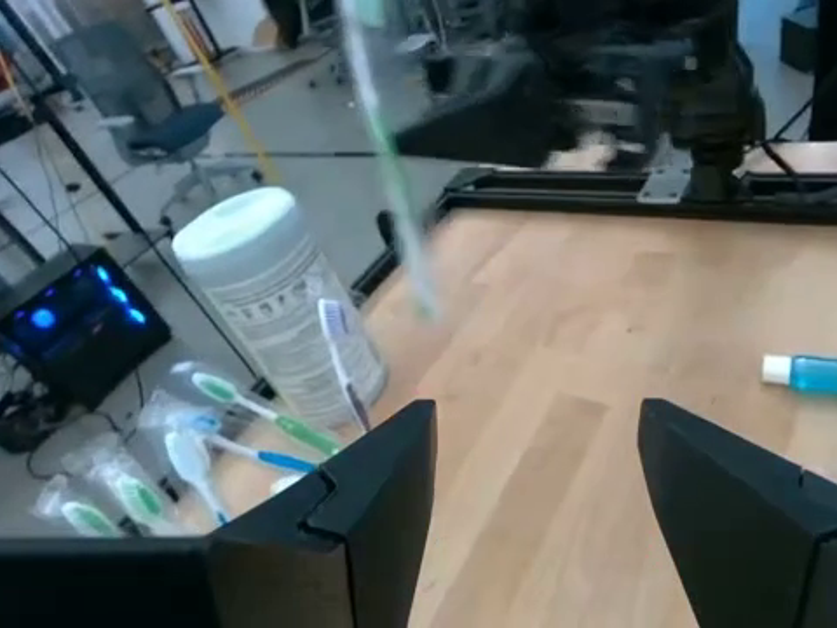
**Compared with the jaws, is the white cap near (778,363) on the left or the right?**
right

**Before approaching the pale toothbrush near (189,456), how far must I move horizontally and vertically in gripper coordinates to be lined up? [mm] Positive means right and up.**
(-180, -129)

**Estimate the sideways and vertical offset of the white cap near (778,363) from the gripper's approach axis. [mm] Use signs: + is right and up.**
(225, -131)

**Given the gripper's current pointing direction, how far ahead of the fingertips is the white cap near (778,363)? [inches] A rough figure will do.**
12

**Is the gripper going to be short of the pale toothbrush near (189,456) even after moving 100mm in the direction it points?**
Yes.

